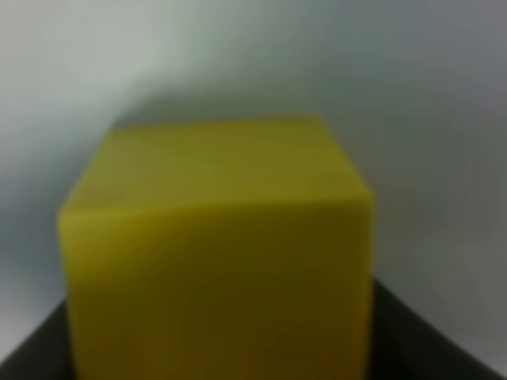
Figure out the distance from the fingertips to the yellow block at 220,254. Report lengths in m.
0.042 meters

